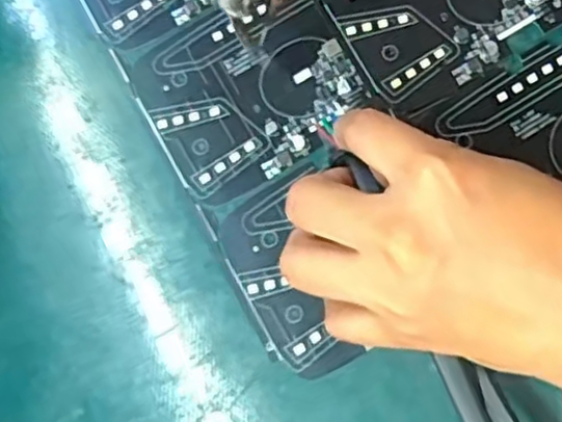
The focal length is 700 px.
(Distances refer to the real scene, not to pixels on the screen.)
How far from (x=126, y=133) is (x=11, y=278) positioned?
0.242 ft

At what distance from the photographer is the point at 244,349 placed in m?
0.30

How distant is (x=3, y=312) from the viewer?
0.32m

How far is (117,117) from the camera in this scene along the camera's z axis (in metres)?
0.32

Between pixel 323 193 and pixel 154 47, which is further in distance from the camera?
pixel 154 47

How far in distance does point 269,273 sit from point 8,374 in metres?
0.11

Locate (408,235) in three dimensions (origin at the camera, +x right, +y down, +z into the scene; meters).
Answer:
(0.039, 0.007, 0.211)

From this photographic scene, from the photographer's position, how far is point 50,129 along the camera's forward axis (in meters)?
0.32

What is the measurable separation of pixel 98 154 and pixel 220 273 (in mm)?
74

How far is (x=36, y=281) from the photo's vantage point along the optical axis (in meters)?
0.32

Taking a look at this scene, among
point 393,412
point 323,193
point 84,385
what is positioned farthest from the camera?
point 84,385

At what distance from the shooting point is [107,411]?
1.008 ft

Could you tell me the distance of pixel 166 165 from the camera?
30.9 cm

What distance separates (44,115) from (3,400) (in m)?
0.12

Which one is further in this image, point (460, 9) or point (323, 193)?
point (460, 9)

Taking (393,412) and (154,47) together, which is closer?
(393,412)

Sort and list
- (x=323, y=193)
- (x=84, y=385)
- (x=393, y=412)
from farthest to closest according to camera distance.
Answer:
(x=84, y=385)
(x=393, y=412)
(x=323, y=193)

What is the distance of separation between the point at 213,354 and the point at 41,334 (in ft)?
0.23

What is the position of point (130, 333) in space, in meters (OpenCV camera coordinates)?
(-0.058, 0.047, 0.309)

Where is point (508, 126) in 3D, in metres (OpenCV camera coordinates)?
(0.094, -0.034, 0.276)

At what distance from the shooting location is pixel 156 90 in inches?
12.29

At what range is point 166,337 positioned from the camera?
0.31 meters

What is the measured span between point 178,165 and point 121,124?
0.03 m
